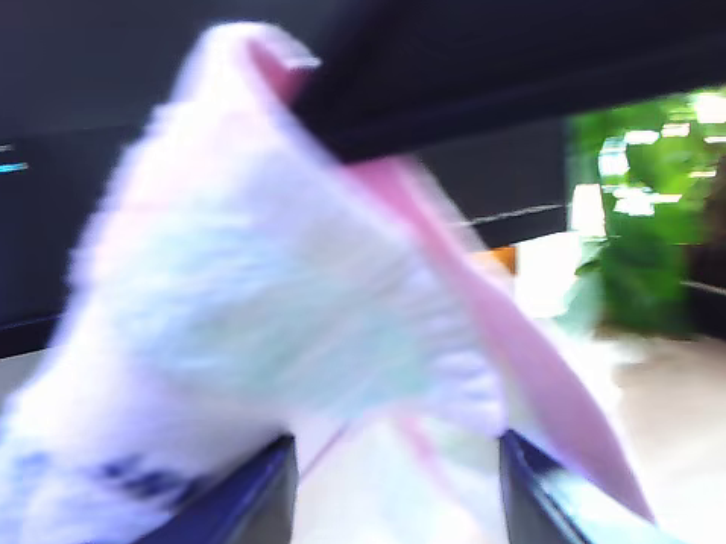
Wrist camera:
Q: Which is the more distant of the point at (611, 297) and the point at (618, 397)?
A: The point at (611, 297).
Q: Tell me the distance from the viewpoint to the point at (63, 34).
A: Approximately 331mm.
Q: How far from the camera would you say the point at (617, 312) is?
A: Approximately 565mm.
